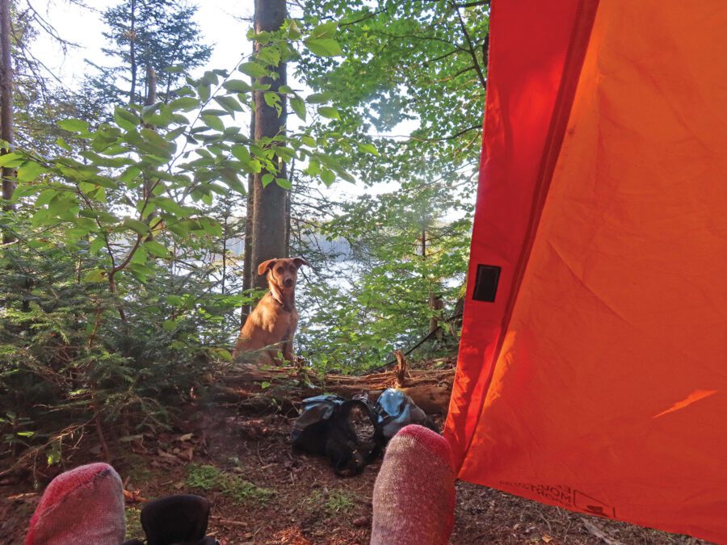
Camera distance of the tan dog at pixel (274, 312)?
about 241.0 centimetres
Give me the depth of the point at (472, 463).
about 102.8 centimetres
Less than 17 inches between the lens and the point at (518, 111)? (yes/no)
no
